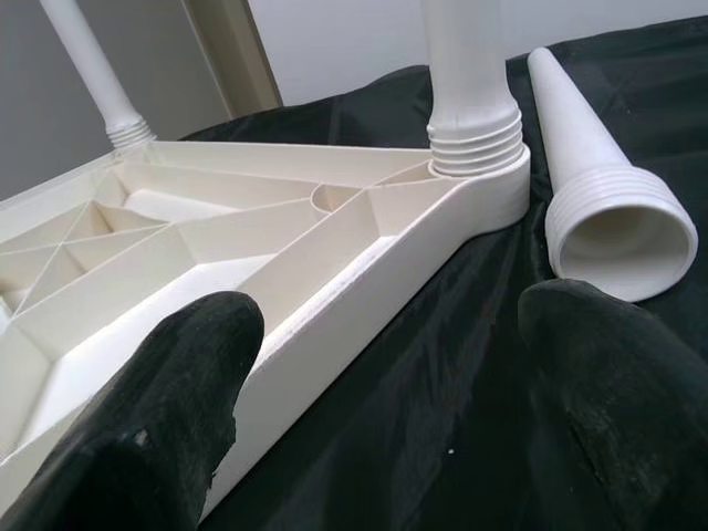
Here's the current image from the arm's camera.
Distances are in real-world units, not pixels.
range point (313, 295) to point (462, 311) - 77 mm.
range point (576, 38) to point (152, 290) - 515 mm.
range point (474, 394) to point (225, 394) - 112 mm.
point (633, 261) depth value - 194 mm.
